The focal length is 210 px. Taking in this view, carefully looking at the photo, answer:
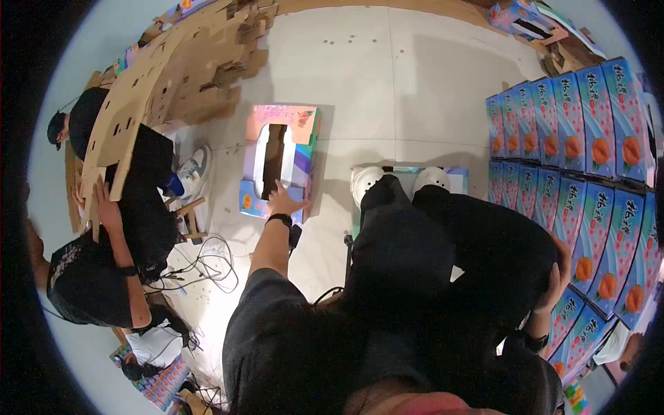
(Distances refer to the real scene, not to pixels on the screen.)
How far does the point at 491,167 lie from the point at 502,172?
0.269 feet

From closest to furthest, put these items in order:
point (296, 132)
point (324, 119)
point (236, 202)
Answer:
point (296, 132), point (324, 119), point (236, 202)

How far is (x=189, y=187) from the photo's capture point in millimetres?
729

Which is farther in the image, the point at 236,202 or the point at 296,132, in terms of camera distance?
the point at 236,202

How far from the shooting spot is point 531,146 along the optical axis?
1.477ft

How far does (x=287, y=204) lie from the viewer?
57.0 cm

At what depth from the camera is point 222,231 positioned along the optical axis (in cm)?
83.2

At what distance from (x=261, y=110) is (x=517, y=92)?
2.803ft

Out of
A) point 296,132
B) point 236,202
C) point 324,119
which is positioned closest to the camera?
point 296,132

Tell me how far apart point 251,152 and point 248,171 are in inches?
2.57

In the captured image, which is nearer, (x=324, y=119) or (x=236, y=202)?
(x=324, y=119)

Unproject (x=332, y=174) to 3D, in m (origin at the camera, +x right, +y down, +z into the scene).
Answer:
(-0.061, -0.110, 0.761)

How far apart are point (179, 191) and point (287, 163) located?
20.59 inches

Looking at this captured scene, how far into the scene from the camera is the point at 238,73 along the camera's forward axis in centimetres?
65.9

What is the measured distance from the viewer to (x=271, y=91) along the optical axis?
2.316 ft

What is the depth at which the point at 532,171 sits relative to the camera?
1.494ft

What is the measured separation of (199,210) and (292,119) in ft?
2.115

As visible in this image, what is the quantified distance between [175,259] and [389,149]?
129.6 cm

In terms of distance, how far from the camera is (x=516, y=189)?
548mm

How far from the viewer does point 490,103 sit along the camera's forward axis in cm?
61.2

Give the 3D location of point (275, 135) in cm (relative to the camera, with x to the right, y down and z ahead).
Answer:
(-27.0, -25.5, 71.1)

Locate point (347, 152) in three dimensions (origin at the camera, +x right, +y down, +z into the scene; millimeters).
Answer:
(-6, -188, 738)
